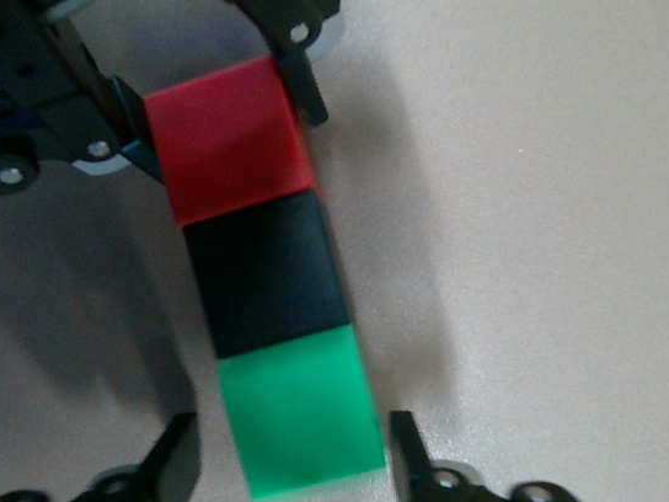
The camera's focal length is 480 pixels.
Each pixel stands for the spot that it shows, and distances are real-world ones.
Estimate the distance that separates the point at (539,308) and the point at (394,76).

0.088 m

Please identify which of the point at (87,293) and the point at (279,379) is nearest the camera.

the point at (279,379)

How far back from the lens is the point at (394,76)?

0.153 m

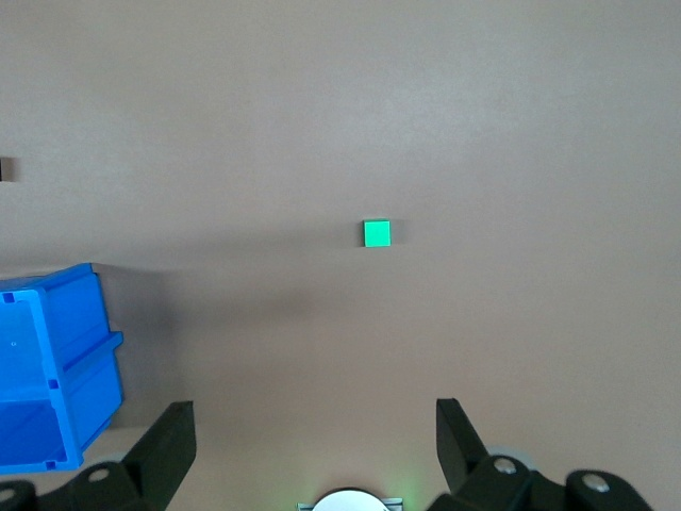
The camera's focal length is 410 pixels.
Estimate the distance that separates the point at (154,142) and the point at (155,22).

0.158 m

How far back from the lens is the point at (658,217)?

0.594 m

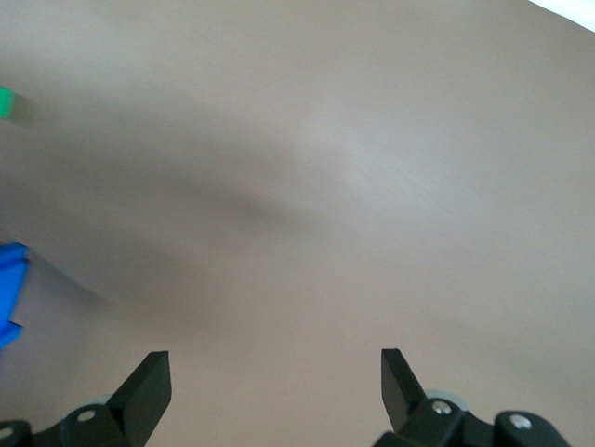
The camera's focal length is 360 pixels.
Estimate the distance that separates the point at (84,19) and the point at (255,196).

0.290 m

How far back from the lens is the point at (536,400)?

0.495 m

